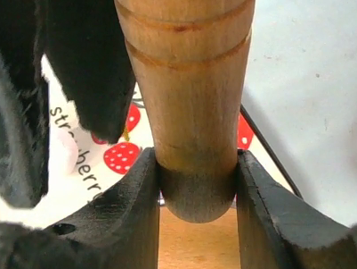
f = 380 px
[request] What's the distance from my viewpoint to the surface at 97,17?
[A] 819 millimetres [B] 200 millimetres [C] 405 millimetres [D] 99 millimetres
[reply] [D]
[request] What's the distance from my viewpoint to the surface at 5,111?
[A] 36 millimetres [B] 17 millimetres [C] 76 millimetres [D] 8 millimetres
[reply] [C]
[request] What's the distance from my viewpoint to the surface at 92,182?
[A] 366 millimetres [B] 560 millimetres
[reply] [A]
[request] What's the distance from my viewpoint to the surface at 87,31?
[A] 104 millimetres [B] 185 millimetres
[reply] [A]
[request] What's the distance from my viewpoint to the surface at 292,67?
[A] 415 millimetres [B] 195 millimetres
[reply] [A]
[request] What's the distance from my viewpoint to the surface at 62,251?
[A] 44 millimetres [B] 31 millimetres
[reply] [A]
